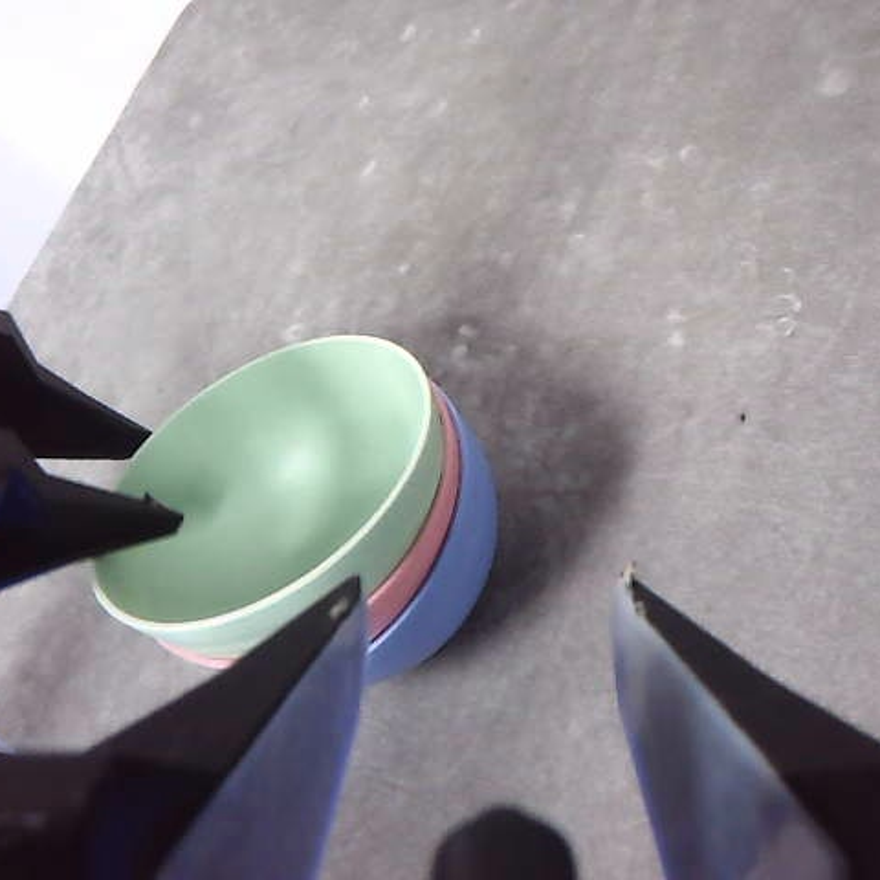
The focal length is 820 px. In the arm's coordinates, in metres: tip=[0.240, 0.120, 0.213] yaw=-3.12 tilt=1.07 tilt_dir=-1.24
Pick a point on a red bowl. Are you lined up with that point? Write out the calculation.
Red bowl: pixel (435, 532)
Spot straight below the gripper: (776, 828)
Offset right in the image ≈ -0.083 m
Offset up in the image ≈ 0.089 m
Image right, in the arm's axes = (cos(yaw), sin(yaw)) = (cos(-3.12), sin(-3.12)) = (-1.000, -0.022)
Image up, in the arm's axes = (-sin(yaw), cos(yaw)) = (0.022, -1.000)
Move = offset right × image right + offset up × image up = -0.083 × (-1.000, -0.022) + 0.089 × (0.022, -1.000) = (0.085, -0.087) m
New position = tip + move = (0.240, 0.120) + (0.085, -0.087) = (0.325, 0.033) m
Length of the move = √(0.085² + (-0.087)²) = 0.122 m
Lined up (within 0.02 m)? 0.122 ≥ 0.02, so no
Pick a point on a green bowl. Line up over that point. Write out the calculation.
Green bowl: pixel (266, 477)
Spot straight below the gripper: (776, 828)
Offset right in the image ≈ -0.192 m
Offset up in the image ≈ 0.155 m
Image right, in the arm's axes = (cos(yaw), sin(yaw)) = (cos(-3.12), sin(-3.12)) = (-1.000, -0.022)
Image up, in the arm's axes = (-sin(yaw), cos(yaw)) = (0.022, -1.000)
Move = offset right × image right + offset up × image up = -0.192 × (-1.000, -0.022) + 0.155 × (0.022, -1.000) = (0.195, -0.151) m
New position = tip + move = (0.240, 0.120) + (0.195, -0.151) = (0.435, -0.031) m
Length of the move = √(0.195² + (-0.151)²) = 0.247 m
Lined up before moving (within 0.02 m)? 0.247 ≥ 0.02, so no
